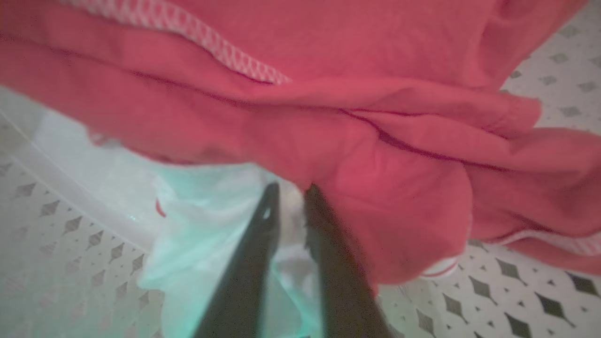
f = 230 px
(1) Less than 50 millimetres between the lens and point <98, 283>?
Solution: No
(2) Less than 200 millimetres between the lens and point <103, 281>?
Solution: Yes
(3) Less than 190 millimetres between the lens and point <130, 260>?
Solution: Yes
